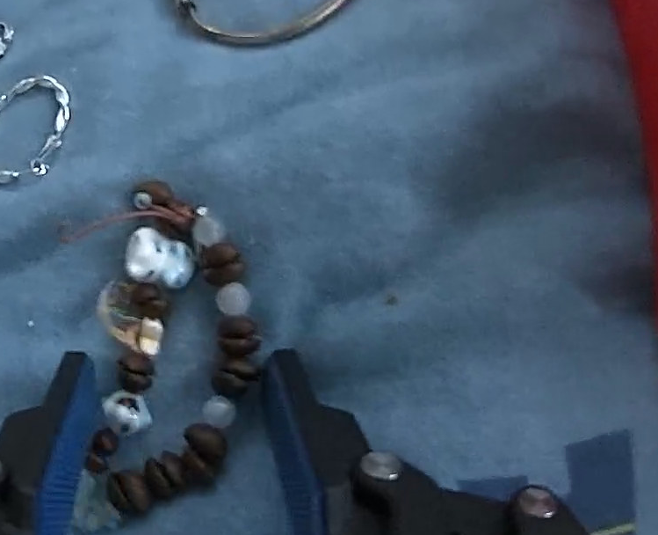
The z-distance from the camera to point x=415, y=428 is 4.2 inches.
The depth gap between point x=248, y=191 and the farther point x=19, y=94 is 0.9 inches.
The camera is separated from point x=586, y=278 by 4.4 inches.
